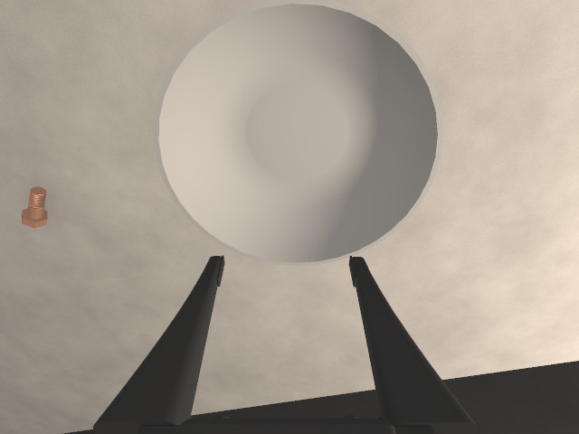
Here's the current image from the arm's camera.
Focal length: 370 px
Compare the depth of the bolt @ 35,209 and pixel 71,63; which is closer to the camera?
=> pixel 71,63
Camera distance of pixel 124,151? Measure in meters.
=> 0.254 meters
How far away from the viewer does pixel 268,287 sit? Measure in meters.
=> 0.326 meters
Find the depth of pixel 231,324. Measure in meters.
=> 0.356 meters
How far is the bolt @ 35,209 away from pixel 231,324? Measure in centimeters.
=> 19.0 centimeters
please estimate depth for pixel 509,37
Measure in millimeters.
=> 207 millimeters
